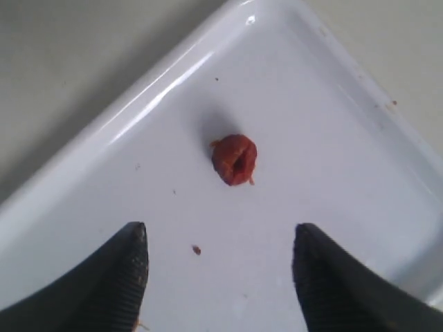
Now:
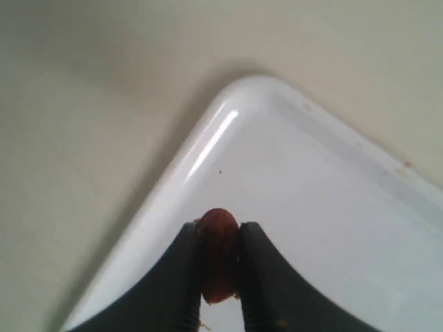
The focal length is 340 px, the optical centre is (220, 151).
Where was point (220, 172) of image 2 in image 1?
[216, 79]
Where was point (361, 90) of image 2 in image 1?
[371, 28]
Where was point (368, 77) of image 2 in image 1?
[379, 16]
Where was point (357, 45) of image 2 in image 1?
out of view
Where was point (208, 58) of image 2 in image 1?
out of view
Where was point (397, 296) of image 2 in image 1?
[361, 213]
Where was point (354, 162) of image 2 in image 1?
[352, 93]
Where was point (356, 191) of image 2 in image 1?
[347, 119]
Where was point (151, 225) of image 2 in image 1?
[126, 124]
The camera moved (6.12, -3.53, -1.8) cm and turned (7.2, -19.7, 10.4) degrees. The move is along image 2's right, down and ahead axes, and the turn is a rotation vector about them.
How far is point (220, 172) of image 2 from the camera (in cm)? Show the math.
In image 1: (216, 79)
Lens distortion: small
Without the rotation = (216, 79) rotated by (-7.2, 19.7, -10.4) degrees = (326, 111)
Parallax in x = 326 - 220 = 106 px
Pixels from centre = 326 - 220 = 106 px
Depth = (focal length × move right - pixels from centre × move ahead) / parallax = (340 × 6.12 - 106 × (-1.8)) / 106 = (2080.8 - (-190.8)) / 106 = 2271.6 / 106 = 21.4 cm
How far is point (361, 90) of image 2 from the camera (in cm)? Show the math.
In image 1: (371, 28)
Lens distortion: small
Without the rotation = (371, 28) rotated by (-7.2, 19.7, -10.4) degrees = (502, 11)
Parallax in x = 502 - 361 = 141 px
Pixels from centre = 502 - 220 = 282 px
Depth = (focal length × move right - pixels from centre × move ahead) / parallax = (340 × 6.12 - 282 × (-1.8)) / 141 = (2080.8 - (-507.6)) / 141 = 2588.4 / 141 = 18.4 cm
